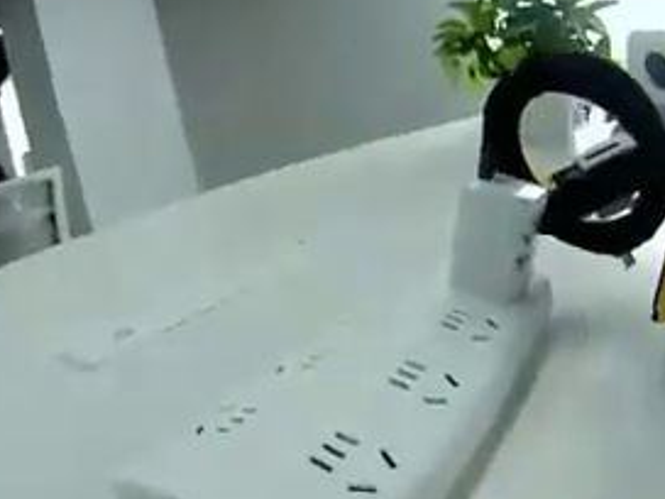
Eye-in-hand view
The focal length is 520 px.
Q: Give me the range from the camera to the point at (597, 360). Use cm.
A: The depth is 21.1 centimetres.
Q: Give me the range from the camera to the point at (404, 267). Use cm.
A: The depth is 37.3 centimetres.
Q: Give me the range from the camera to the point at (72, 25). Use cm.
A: The depth is 229.3 centimetres.
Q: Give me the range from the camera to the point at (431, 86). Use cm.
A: The depth is 243.5 centimetres.
